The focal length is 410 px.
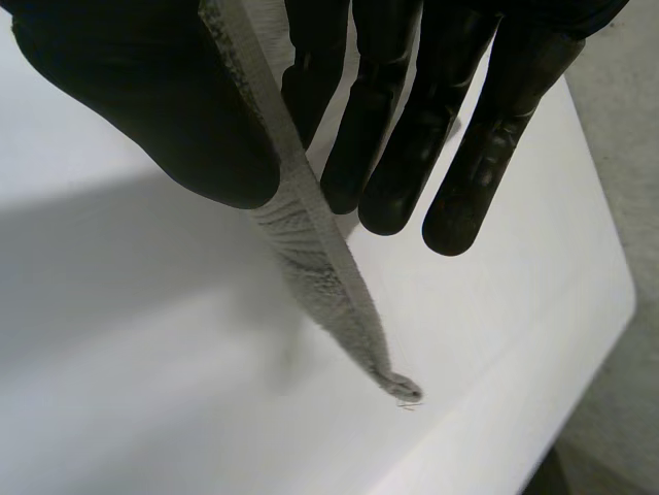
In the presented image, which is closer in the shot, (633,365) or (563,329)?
(563,329)

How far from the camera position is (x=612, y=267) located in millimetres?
655

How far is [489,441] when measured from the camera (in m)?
0.396

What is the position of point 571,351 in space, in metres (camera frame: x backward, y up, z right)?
(-0.526, -0.140, 0.322)

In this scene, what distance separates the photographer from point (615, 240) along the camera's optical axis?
2.206 ft

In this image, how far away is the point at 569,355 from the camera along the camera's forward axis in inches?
20.55

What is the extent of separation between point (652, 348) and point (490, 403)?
1.645 ft

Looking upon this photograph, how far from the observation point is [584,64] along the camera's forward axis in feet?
2.087

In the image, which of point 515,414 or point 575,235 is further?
point 575,235

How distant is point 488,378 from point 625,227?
17.85 inches

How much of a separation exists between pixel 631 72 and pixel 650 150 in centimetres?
11.9

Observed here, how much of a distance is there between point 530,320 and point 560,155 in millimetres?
291

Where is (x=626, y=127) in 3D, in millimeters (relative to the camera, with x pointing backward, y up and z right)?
(-623, 181, 466)

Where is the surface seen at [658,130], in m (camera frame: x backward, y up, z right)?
(-0.597, 0.169, 0.494)

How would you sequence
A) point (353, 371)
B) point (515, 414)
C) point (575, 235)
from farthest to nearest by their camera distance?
point (575, 235) > point (515, 414) > point (353, 371)

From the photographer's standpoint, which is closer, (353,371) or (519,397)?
(353,371)

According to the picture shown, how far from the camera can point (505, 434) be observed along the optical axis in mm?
413

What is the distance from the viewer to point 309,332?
278mm

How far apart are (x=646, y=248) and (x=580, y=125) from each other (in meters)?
0.228

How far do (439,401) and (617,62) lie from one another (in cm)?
58.9

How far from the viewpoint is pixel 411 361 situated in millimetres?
347

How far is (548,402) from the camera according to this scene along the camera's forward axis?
47.4 cm

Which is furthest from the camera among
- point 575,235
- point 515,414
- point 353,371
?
point 575,235
